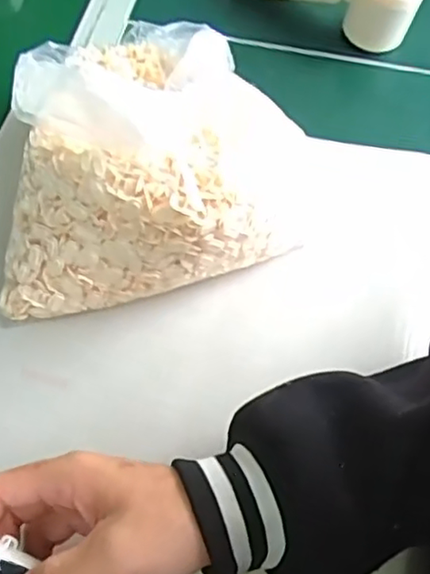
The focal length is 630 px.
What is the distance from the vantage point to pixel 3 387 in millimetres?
401

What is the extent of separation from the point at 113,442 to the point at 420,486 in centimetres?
18.6

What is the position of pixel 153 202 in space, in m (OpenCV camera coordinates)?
(-0.036, -0.046, 0.372)

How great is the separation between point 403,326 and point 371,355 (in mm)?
34

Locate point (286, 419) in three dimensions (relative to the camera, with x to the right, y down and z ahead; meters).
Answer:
(0.035, 0.066, 0.306)

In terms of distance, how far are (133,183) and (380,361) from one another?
19.6 cm

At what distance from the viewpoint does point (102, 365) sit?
0.414 metres

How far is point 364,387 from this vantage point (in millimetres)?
329

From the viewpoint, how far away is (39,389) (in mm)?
401

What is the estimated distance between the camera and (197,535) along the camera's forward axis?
27.2 centimetres

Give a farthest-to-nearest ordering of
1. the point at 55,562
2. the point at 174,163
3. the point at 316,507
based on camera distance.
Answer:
1. the point at 174,163
2. the point at 316,507
3. the point at 55,562

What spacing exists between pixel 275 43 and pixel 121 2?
149 millimetres

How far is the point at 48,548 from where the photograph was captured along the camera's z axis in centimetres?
31.9

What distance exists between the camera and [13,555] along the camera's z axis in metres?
0.288

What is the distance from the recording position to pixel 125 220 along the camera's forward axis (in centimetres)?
38.1

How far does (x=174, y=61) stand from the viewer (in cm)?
48.7

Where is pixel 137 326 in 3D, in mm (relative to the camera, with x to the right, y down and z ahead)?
(-53, 29, 432)

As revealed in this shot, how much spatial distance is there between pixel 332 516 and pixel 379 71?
0.417m

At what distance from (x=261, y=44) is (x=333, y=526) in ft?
1.440

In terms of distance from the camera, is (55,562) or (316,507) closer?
(55,562)

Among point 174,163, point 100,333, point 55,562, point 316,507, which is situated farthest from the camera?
point 100,333

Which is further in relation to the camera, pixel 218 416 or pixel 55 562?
pixel 218 416

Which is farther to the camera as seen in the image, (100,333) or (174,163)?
(100,333)
